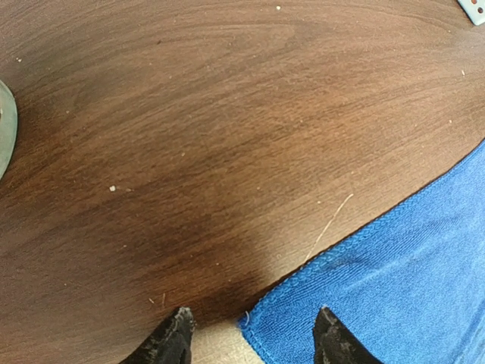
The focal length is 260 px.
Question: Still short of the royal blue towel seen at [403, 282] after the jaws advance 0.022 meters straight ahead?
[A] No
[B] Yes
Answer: [B]

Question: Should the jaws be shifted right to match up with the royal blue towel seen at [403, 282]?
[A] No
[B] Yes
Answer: [B]

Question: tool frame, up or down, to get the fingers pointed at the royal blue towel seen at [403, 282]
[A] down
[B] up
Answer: [A]

